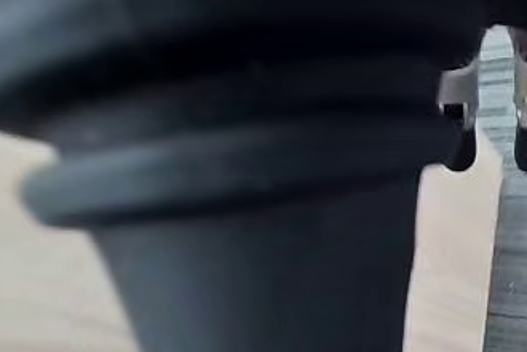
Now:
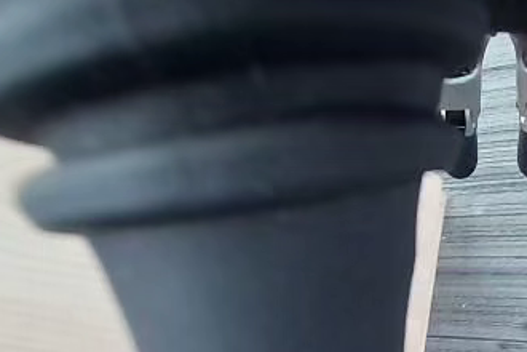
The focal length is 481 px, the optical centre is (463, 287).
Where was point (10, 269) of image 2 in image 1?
hidden
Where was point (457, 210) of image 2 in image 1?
[513, 190]
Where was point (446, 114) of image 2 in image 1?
on the gripper
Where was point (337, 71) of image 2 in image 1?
on the gripper
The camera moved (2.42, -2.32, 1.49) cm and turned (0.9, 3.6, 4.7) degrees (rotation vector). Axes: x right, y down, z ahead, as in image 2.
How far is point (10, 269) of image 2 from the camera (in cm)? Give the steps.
Same point in image 1: hidden, so can't triangulate
Estimated depth ≈ 24.6 cm
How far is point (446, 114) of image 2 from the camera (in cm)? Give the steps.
Same point in image 1: it moves with the camera, so can't triangulate
Estimated depth ≈ 14.8 cm
